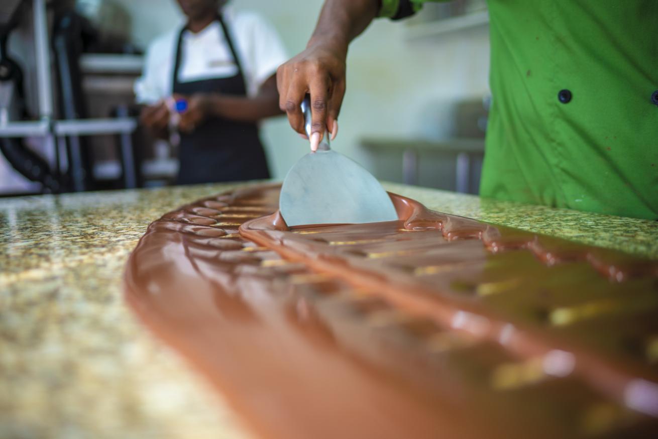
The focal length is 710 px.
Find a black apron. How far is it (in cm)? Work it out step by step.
Location: (218, 133)
Edge pixels: (217, 18), (225, 181)
Size in pixels = sqrt((225 - 217)^2 + (181 - 18)^2) = 163 px
Physical size ≈ 48.7 cm
Distance from the camera = focal length * physical size / size in pixels = 710 * 48.7 / 163 = 212.1 cm
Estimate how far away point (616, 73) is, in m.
1.295
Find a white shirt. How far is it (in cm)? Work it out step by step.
Location: (212, 55)
Edge pixels: (135, 82), (280, 39)
Size in pixels = sqrt((280 - 135)^2 + (82 - 39)^2) = 151 px
Physical size ≈ 45.3 cm
Distance from the camera = focal length * physical size / size in pixels = 710 * 45.3 / 151 = 213.0 cm
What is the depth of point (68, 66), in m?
2.331
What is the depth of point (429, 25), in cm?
318.1
